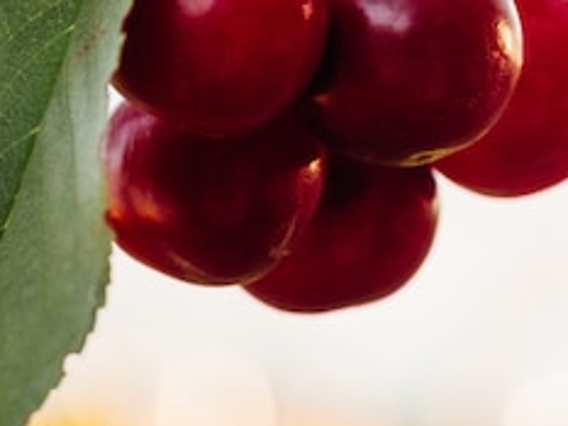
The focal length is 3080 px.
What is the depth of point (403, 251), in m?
0.321
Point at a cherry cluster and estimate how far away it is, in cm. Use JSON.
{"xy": [335, 108], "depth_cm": 29.6}
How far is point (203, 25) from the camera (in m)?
0.278
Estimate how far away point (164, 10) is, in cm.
28.0
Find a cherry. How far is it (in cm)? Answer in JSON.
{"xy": [210, 195], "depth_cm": 29.3}
